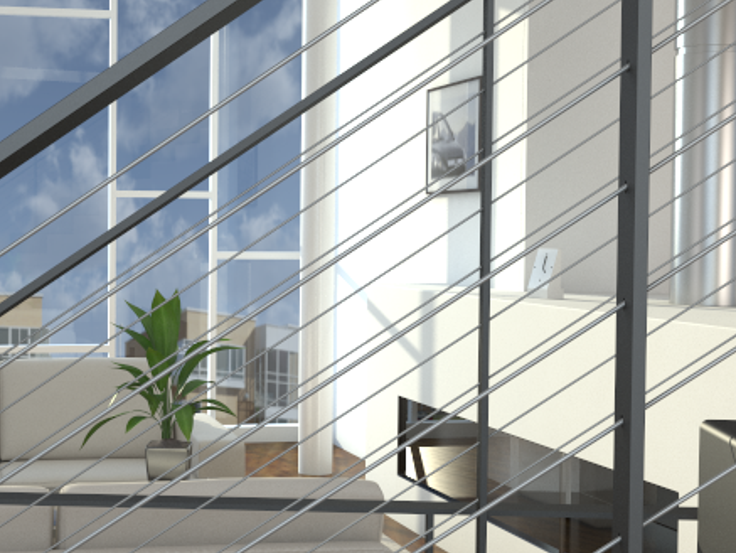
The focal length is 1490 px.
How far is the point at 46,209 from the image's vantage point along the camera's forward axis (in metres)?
7.05

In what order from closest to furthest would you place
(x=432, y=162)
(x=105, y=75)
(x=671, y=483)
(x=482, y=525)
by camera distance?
(x=105, y=75)
(x=482, y=525)
(x=671, y=483)
(x=432, y=162)

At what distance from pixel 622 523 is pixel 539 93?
432cm

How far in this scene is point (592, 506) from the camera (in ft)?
6.13

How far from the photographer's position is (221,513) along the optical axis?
2.81m

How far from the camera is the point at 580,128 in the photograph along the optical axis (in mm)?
5100

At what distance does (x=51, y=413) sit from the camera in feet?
17.3

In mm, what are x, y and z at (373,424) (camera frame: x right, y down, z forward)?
(16, 559, 5684)

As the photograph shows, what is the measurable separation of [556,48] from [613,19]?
0.69 ft

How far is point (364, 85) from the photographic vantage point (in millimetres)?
6847

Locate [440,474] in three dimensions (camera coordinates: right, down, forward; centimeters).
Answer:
(24, 66, 503)

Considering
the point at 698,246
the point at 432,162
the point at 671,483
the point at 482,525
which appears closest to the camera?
the point at 482,525

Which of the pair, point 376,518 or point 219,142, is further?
point 219,142

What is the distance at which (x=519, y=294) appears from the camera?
4.91m

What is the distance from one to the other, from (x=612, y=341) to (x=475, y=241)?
1.77 m

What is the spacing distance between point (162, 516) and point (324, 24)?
386cm

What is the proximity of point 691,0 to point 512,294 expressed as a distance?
1124mm

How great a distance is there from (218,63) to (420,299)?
252cm

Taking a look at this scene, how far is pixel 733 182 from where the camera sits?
425cm

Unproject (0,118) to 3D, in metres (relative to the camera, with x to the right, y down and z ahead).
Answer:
(-1.74, -0.75, 6.97)

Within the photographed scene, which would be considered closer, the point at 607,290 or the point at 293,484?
the point at 293,484

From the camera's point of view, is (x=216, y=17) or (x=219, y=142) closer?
(x=216, y=17)

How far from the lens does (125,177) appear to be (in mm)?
7155
